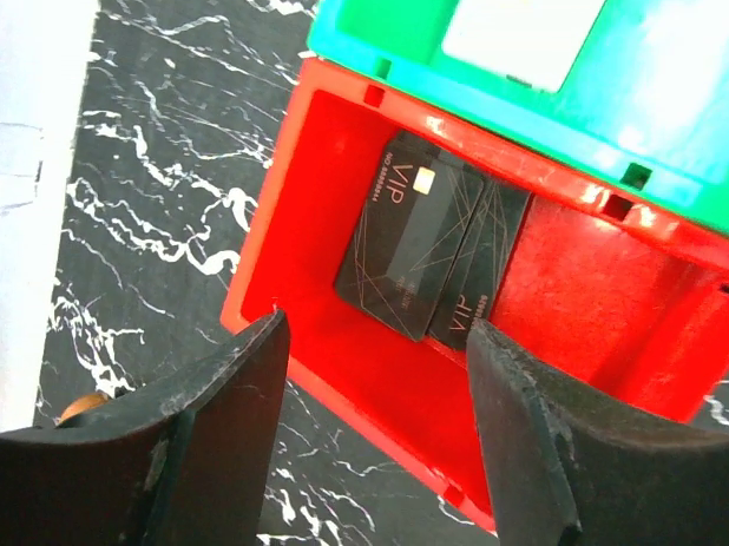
Is the grey credit card located at <424, 192> left or right of the gripper, and by how much?

0.022 m to the right

